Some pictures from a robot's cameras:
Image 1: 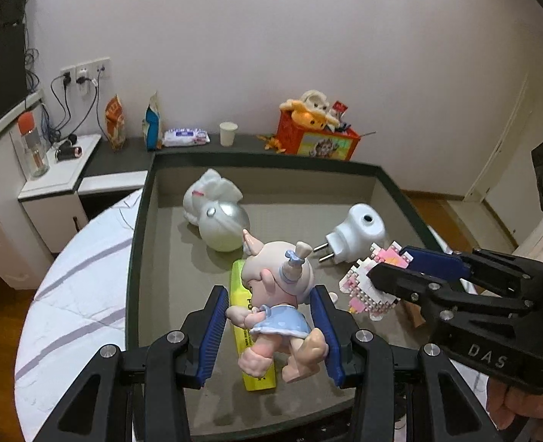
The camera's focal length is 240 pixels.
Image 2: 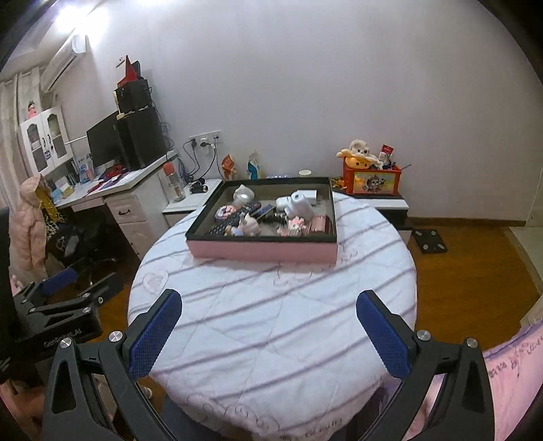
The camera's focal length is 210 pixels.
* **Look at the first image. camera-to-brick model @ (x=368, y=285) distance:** 0.144 m
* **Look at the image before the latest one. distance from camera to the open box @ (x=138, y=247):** 0.139 m
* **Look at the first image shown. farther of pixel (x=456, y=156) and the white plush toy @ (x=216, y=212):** Pixel (x=456, y=156)
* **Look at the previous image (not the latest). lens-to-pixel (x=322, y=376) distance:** 0.147 m
